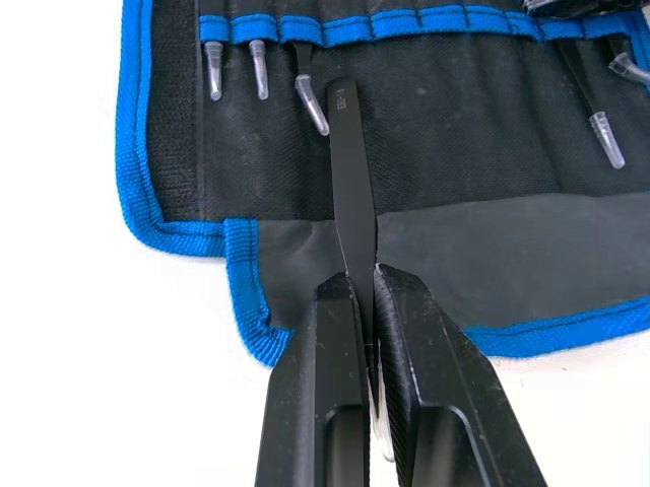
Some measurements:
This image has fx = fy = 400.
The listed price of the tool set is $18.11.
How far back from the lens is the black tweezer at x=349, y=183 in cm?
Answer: roughly 11.6 cm
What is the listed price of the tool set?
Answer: The listed price of the tool set is $18.11.
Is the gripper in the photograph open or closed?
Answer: Closed around a black tool
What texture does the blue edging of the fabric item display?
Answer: Woven, ribbed texture
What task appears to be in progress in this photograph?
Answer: Moving tweezers into or out of a pouch
